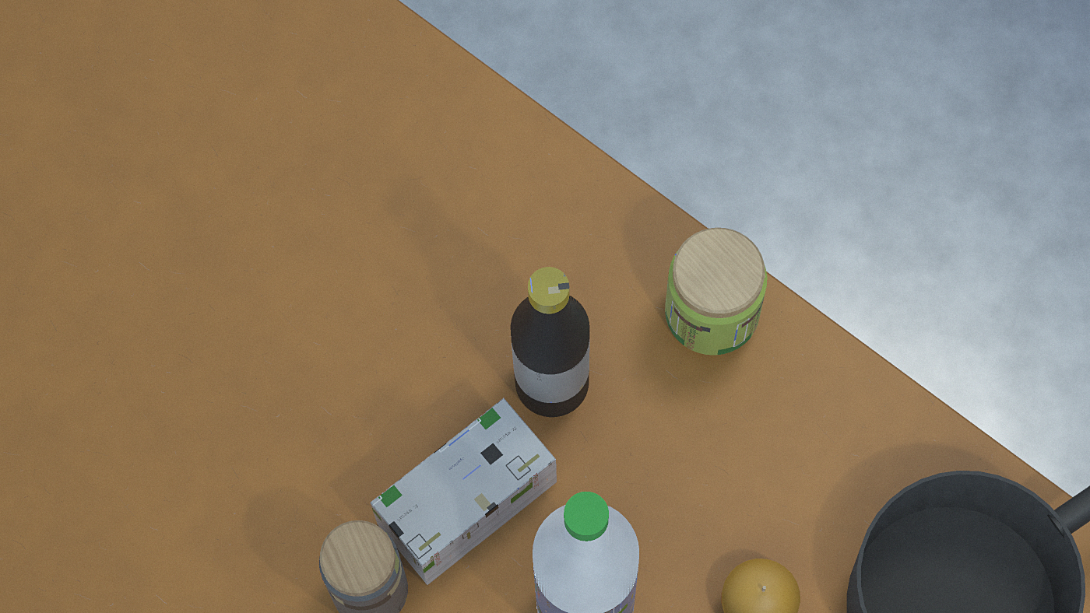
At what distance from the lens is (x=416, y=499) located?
1.802 m

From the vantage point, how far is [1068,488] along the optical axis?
108.79 inches

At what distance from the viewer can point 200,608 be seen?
6.064 feet

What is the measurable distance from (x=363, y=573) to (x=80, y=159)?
0.477m

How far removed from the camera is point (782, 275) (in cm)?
285.5

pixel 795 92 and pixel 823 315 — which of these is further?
pixel 795 92

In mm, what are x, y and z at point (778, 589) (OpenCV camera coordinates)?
(178, 216, 1792)

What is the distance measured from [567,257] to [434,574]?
290mm

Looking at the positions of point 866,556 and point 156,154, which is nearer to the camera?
point 866,556

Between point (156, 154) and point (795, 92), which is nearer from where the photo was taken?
point (156, 154)

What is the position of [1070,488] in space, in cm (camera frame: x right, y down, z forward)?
(61.8, 21.5, 276.3)

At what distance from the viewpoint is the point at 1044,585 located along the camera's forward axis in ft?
6.040

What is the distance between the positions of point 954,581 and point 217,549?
58.1 centimetres

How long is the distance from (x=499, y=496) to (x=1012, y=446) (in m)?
1.143

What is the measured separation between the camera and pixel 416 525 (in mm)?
1795

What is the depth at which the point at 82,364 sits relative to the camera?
1916 mm

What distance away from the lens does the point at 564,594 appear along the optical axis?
65.05 inches

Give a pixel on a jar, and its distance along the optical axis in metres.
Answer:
[715, 291], 1.820 metres
